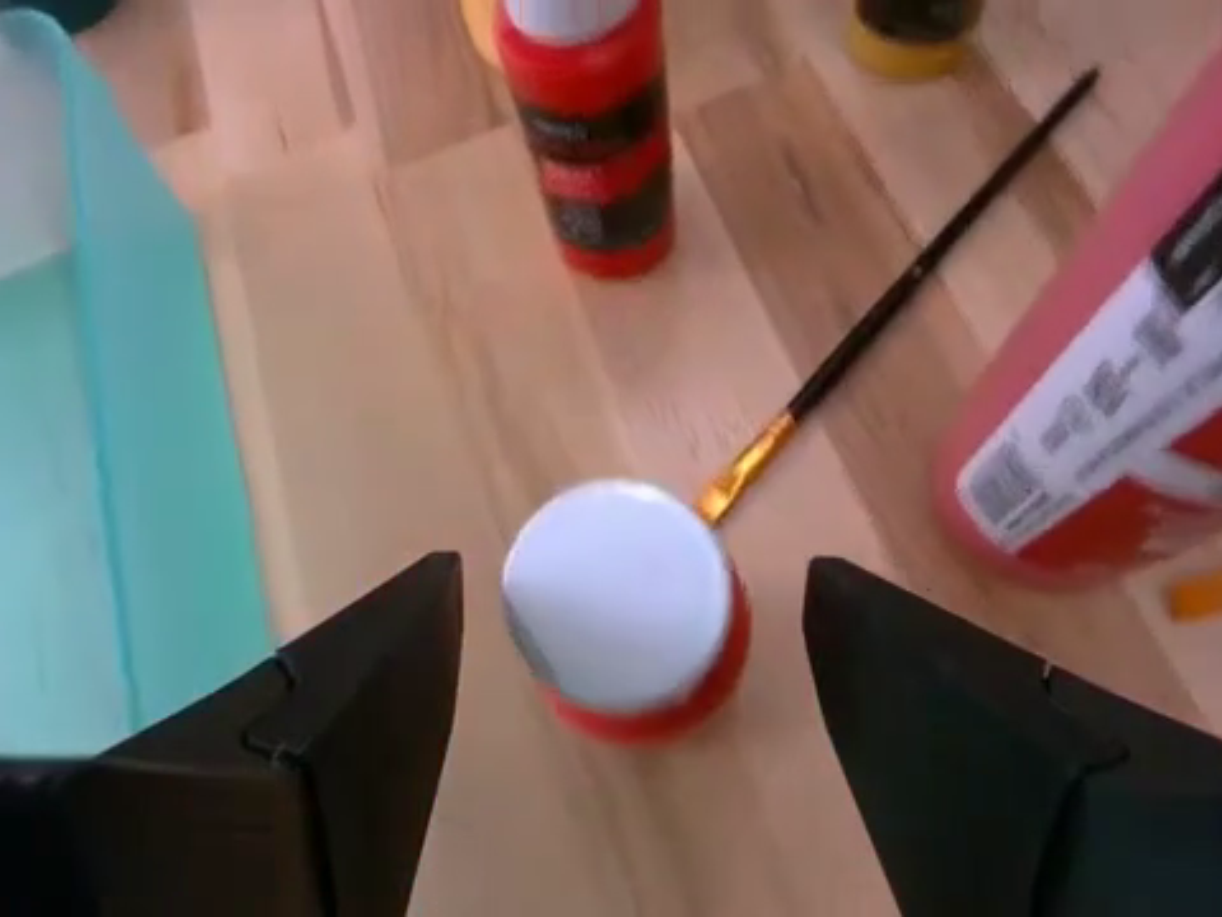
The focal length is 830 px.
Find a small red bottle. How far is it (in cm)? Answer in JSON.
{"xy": [625, 612], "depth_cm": 9.3}
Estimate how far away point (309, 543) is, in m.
0.211
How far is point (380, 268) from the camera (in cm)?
23.7
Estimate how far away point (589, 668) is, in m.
0.092
